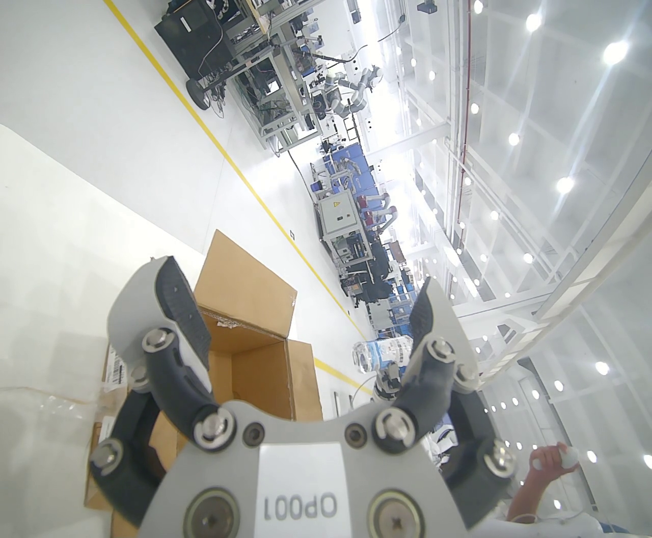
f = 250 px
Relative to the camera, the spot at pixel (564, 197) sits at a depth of 339.9 cm.
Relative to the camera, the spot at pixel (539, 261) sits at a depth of 429.4 cm.
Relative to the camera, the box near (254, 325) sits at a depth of 45.7 cm.
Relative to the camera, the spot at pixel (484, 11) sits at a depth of 329.9 cm.
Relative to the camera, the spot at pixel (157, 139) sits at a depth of 149.3 cm.
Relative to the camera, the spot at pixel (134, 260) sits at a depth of 45.4 cm.
